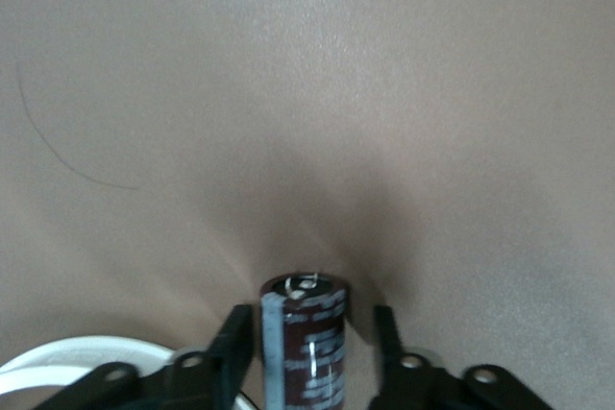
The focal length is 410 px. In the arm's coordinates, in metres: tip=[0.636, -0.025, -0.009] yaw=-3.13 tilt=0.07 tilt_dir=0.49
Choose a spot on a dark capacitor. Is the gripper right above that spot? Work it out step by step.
Dark capacitor: pixel (303, 352)
Spot straight below the gripper: (311, 340)
Error right in the picture ~ 0.001 m
Error up in the picture ~ 0.011 m (measured in the arm's xy plane; from this camera angle, the point appears below the landing spot)
Picture right, in the arm's axes = (cos(yaw), sin(yaw)) = (cos(-3.13), sin(-3.13)) = (-1.000, -0.012)
Picture up, in the arm's axes = (-sin(yaw), cos(yaw)) = (0.012, -1.000)
Move = error right * picture right + error up * picture up = 0.001 * (-1.000, -0.012) + 0.011 * (0.012, -1.000) = (-0.001, -0.011) m
Target = tip + move = (0.636, -0.025) + (-0.001, -0.011) = (0.635, -0.036) m
Distance to move = sqrt((-0.001)**2 + (-0.011)**2) = 0.011 m
Lined up (within 0.02 m)? 0.011 < 0.02, so yes
